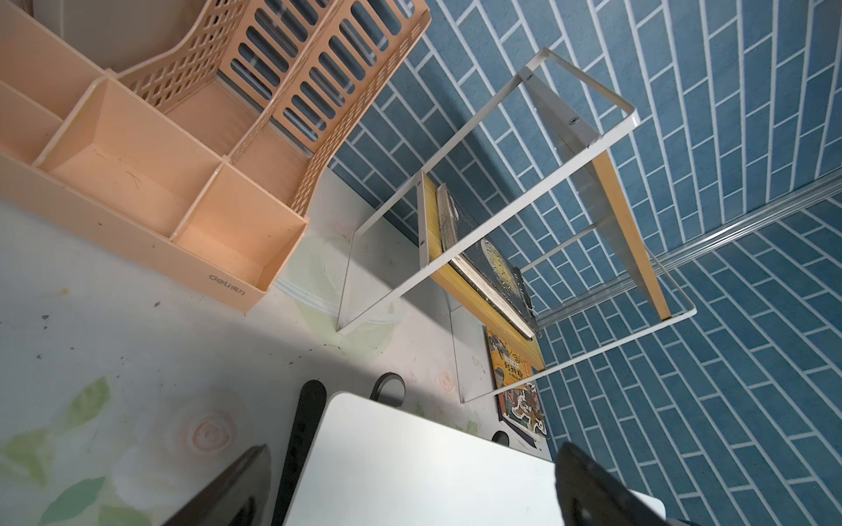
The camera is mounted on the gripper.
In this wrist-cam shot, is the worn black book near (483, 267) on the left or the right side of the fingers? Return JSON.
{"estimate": "right"}
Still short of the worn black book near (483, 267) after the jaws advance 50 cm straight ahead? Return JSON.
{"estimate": false}
